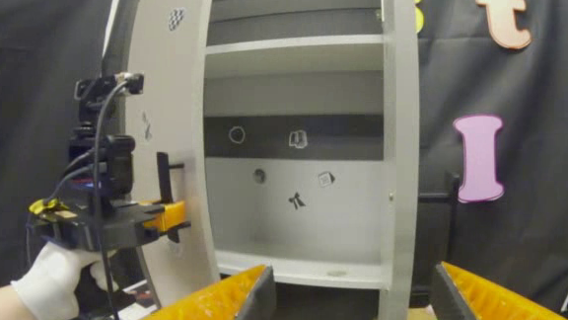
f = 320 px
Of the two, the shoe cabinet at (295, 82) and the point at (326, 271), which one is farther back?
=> The shoe cabinet at (295, 82).
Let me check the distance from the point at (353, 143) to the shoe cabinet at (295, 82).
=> 24.0 centimeters.
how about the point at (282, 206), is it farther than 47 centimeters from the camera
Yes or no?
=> Yes.
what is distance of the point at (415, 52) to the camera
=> 18.7 centimeters.
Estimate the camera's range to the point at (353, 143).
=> 80.4 centimeters.
